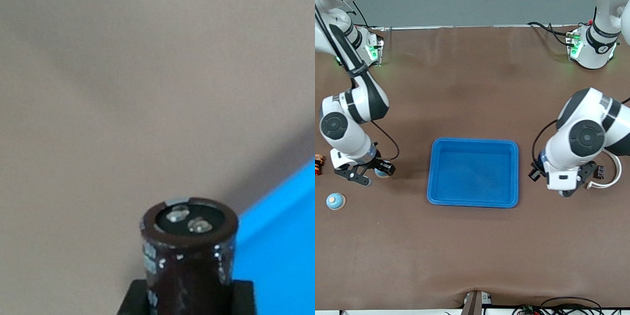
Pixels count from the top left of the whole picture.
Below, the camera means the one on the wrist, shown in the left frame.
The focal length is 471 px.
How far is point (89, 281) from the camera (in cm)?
38.6
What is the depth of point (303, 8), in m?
0.307
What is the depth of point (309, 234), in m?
0.350
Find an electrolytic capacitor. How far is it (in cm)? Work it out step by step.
Position in the image: (189, 312)
Edges: (149, 301), (230, 301)
Apparent span = 230 − 149 = 81 px
Actual span ≈ 2.4 cm
Depth = focal length × actual span ÷ apparent span = 471 × 2.4 ÷ 81 = 14.0 cm
